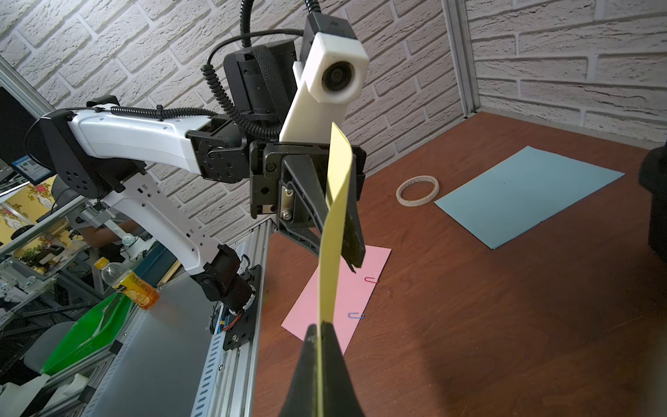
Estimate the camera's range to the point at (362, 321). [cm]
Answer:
Depth: 37.6cm.
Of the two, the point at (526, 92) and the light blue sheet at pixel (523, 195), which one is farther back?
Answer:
The point at (526, 92) sits farther back.
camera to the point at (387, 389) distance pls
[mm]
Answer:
Roughly 295mm.
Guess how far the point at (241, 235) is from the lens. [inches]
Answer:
33.2in from the camera.
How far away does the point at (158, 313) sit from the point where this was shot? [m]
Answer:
Depth: 0.721m.
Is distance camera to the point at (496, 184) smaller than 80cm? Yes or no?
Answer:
Yes.
